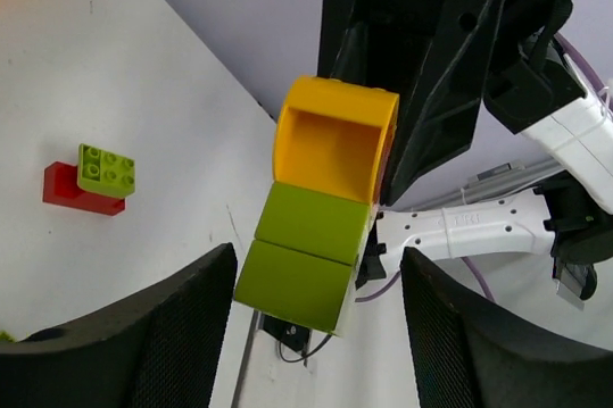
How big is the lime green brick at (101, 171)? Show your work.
Physical span ≈ 4.4 cm
Edges: (79, 166), (134, 179)
Span in pixels = √((134 − 79)² + (179 − 166)²) = 57 px
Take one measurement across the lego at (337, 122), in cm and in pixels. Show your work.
Physical span ≈ 3.3 cm
Edges: (320, 191), (347, 84)
Span in pixels = √((347 − 320)² + (191 − 84)²) = 110 px
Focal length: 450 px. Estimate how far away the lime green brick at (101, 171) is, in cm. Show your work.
Depth = focal length × physical span / span in pixels = 450 × 4.4 / 57 = 34.7 cm
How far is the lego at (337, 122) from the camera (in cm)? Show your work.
Depth = focal length × physical span / span in pixels = 450 × 3.3 / 110 = 13.5 cm
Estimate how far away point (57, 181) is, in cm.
36.6
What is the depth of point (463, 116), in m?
0.210
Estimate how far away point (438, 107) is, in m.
0.200
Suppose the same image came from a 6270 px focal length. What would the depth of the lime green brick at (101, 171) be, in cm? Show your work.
Depth = focal length × physical span / span in pixels = 6270 × 4.4 / 57 = 484.0 cm
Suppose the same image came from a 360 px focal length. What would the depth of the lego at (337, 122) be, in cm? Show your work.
Depth = focal length × physical span / span in pixels = 360 × 3.3 / 110 = 10.8 cm
